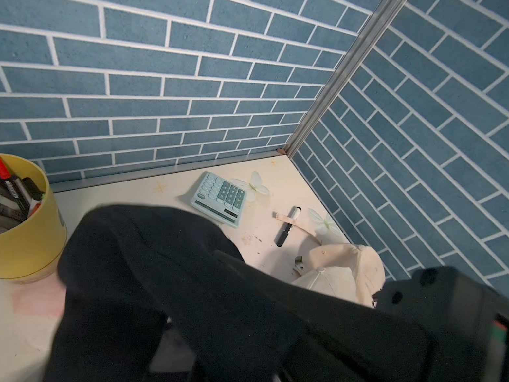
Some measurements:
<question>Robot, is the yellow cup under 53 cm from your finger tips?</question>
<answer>yes</answer>
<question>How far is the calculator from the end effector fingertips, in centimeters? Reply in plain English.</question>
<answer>The straight-line distance between the gripper tips and the calculator is 44 cm.</answer>
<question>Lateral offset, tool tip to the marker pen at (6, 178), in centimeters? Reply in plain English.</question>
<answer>The lateral offset of the marker pen at (6, 178) from the gripper fingertips is 29 cm left.</answer>
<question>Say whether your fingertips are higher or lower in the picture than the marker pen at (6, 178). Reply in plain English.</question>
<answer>The fingertips are lower in the picture.</answer>
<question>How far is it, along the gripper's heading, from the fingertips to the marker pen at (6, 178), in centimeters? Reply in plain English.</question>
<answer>The remaining forward travel before the fingers are even with the marker pen at (6, 178) is 21 cm.</answer>
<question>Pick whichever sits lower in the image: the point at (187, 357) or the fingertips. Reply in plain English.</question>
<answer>In the image, the point at (187, 357) appears lower than the fingertips.</answer>
